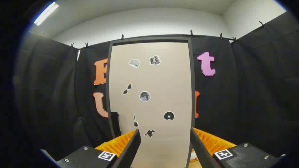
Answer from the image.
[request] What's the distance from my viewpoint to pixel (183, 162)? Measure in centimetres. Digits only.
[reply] 33.2
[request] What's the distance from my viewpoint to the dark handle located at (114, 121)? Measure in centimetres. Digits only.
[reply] 35.8
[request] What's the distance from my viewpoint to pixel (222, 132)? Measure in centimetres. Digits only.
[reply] 76.3
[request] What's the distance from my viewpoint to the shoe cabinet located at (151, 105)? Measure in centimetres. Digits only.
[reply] 37.1
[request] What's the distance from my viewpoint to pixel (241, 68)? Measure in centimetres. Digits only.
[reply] 69.5
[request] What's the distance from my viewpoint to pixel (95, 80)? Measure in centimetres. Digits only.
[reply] 99.9
